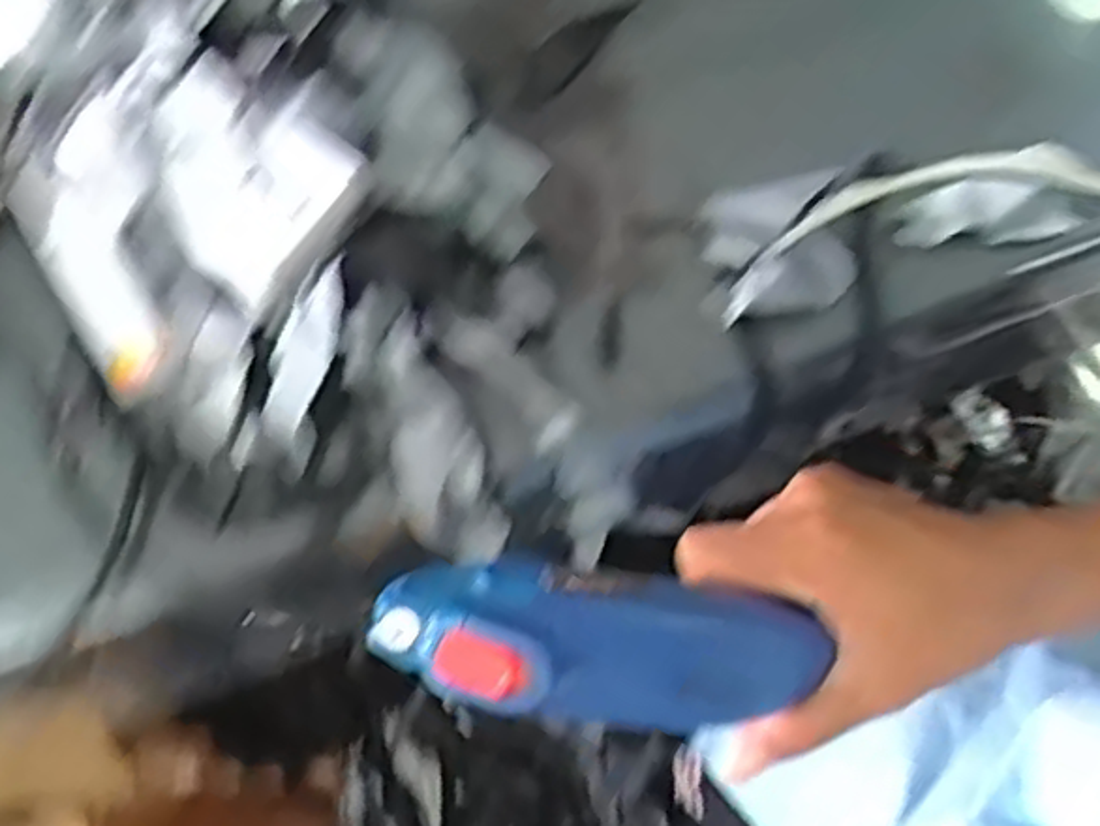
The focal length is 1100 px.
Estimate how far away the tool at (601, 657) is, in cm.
31.1
